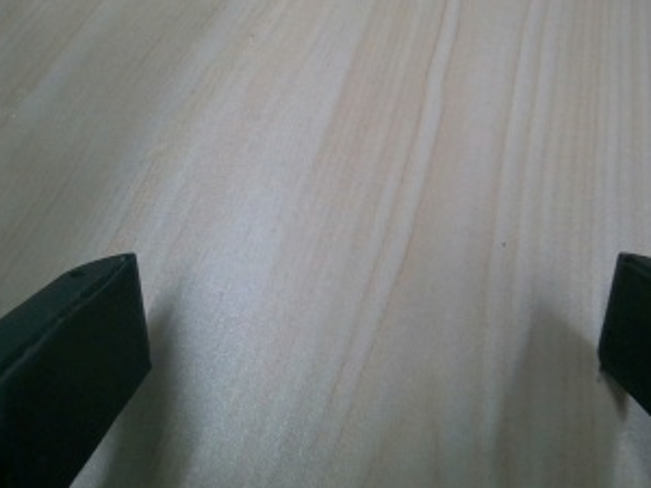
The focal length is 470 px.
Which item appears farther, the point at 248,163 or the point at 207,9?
the point at 207,9

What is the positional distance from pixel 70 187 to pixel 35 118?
2.7 centimetres

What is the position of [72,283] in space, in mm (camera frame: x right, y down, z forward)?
(-37, 6, 69)

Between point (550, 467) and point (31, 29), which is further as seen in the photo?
point (31, 29)

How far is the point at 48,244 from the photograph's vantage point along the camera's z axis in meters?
0.11

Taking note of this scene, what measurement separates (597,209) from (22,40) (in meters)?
0.17

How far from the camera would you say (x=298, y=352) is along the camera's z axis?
0.10 meters

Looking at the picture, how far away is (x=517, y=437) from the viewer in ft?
0.30

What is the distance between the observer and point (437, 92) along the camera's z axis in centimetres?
13.2

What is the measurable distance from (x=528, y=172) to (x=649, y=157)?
0.03 m

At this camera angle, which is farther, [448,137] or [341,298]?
[448,137]

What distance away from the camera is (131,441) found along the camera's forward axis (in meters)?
0.09

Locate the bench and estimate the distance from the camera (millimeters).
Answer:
(387, 176), 119 millimeters

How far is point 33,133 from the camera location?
123 millimetres

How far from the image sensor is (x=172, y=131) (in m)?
0.12

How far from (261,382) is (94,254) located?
4.9 centimetres

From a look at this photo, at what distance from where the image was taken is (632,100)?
5.15 inches

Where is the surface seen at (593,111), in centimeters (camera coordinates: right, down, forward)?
(7.4, -3.7, 12.9)
